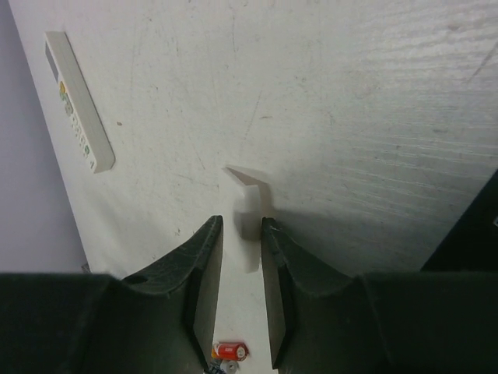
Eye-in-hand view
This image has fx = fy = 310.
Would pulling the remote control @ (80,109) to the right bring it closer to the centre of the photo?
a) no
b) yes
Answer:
b
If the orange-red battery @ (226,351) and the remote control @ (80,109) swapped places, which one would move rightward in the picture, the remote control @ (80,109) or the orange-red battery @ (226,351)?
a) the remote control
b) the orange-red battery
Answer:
a
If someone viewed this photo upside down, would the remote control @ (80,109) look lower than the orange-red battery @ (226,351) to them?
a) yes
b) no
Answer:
a
